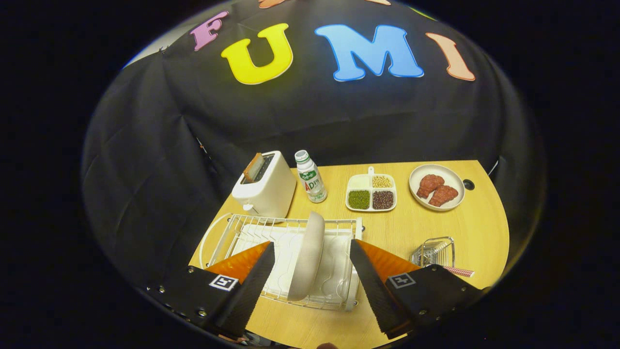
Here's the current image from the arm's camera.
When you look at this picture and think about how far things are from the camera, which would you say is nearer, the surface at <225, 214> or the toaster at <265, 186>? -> The toaster at <265, 186>.
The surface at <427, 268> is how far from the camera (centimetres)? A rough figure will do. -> 7 cm.
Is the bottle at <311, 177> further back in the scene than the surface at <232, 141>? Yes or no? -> No.
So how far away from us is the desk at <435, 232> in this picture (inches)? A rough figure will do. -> 12 in.
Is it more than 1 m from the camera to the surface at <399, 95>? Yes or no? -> No.
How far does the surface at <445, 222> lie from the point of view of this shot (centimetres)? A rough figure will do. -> 32 cm.
